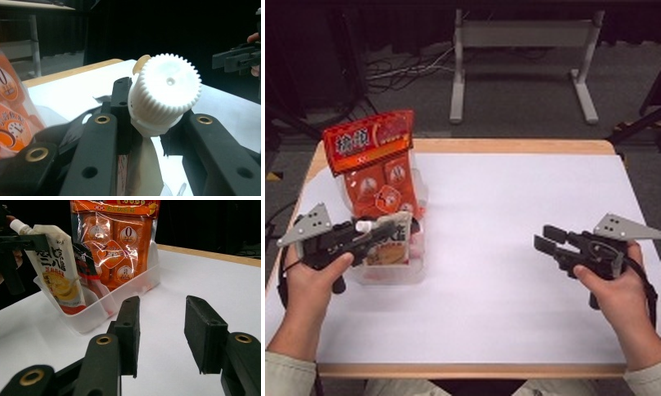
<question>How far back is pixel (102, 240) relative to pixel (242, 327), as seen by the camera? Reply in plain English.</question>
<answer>134 millimetres behind.</answer>
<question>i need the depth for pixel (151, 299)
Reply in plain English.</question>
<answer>367 millimetres from the camera.</answer>
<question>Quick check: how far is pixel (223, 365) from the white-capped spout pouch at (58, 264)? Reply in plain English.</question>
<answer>My estimate is 285 millimetres.</answer>
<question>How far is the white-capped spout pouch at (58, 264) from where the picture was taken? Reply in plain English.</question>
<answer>294 millimetres.</answer>
